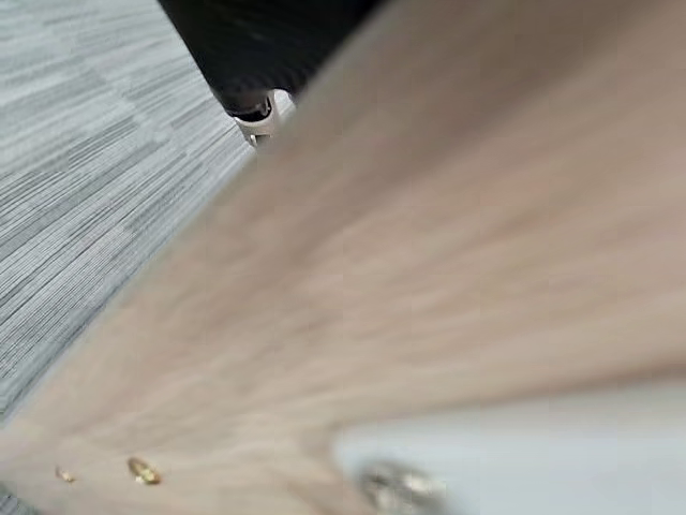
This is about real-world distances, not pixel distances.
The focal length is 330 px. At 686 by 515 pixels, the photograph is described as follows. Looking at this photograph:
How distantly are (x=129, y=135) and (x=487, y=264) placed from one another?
1.035 meters

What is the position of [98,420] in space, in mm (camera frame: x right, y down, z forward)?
(-68, 39, 90)

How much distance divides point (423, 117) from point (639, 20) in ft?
0.083

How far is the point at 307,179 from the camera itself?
0.054 metres

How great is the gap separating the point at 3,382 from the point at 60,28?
0.836m

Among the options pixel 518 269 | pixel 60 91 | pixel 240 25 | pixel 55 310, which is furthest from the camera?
pixel 60 91

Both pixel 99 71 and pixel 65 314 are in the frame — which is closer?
pixel 65 314

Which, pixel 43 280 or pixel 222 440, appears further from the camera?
pixel 43 280

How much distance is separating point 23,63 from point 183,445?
1046 mm

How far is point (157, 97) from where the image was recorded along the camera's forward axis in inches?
36.97

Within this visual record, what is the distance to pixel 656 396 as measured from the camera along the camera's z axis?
0.117 ft

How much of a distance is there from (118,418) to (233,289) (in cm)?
5.3

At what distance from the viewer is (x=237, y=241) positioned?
6.3cm

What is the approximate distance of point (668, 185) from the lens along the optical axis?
4.2cm

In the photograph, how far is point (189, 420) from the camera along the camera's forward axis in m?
0.075

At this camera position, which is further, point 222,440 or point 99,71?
point 99,71

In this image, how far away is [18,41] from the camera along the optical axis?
2.357ft

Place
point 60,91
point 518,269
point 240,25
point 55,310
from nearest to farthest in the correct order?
1. point 518,269
2. point 240,25
3. point 55,310
4. point 60,91

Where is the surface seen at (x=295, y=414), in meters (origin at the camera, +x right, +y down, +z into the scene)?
(-0.010, 0.025, 0.062)

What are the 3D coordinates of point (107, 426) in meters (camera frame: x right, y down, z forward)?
(-0.066, 0.041, 0.091)

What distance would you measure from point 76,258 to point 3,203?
0.147 metres

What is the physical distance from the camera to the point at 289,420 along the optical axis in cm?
6.3

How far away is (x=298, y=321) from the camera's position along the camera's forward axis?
0.172ft
